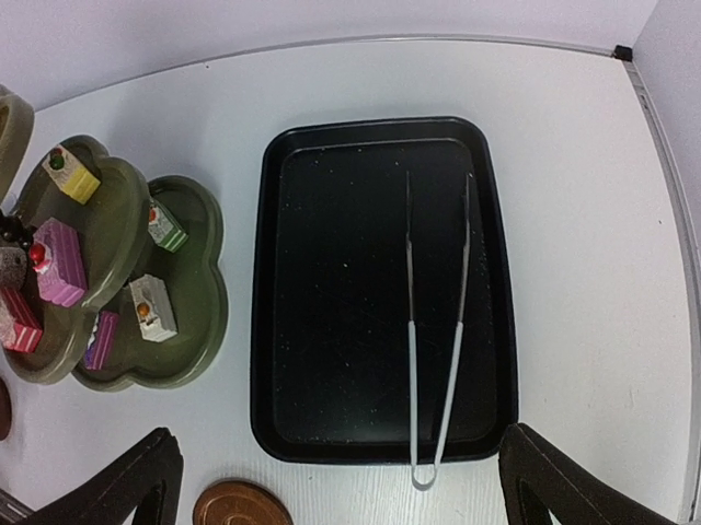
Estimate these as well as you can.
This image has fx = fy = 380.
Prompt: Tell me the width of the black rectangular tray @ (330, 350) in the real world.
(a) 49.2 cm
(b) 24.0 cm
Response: b

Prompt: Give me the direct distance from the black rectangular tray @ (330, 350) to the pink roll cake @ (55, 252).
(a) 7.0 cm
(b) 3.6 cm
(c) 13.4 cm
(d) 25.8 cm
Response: d

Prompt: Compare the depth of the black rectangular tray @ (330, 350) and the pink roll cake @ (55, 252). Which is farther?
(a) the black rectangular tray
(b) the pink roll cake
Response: a

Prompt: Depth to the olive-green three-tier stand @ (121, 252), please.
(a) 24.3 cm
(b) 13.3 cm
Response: a

